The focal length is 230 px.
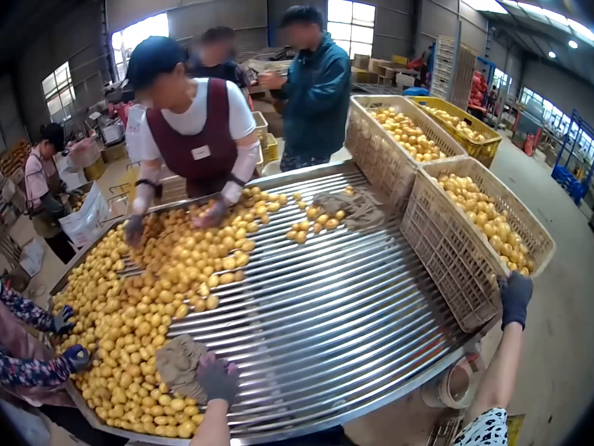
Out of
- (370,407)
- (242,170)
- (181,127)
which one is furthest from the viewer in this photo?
(242,170)

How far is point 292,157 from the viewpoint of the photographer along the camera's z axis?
1.553 metres

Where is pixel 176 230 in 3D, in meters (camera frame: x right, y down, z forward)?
(-0.506, 0.035, 0.871)

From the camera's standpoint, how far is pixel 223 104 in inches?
27.16

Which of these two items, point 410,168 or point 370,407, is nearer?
point 370,407

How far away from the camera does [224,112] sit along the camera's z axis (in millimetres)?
707

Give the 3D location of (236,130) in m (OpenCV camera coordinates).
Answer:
(-0.217, -0.329, 0.751)

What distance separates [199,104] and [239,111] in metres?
0.144

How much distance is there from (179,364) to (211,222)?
537mm

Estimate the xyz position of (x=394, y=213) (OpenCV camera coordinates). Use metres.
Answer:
(0.408, -0.037, 0.894)

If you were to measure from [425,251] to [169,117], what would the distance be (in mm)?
1021

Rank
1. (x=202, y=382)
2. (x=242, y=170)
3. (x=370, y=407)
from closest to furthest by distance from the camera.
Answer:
(x=370, y=407), (x=202, y=382), (x=242, y=170)

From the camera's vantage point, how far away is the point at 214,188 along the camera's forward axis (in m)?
0.941

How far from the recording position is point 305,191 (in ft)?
3.433

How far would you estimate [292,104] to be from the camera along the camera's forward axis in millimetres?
1123

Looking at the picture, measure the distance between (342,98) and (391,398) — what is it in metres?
1.313

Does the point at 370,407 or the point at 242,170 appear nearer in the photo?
the point at 370,407

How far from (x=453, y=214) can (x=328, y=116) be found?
93.3 centimetres

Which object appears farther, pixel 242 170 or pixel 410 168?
pixel 242 170

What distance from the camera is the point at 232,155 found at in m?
0.828

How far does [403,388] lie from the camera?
16.87 inches

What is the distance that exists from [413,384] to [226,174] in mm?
968

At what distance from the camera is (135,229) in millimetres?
781
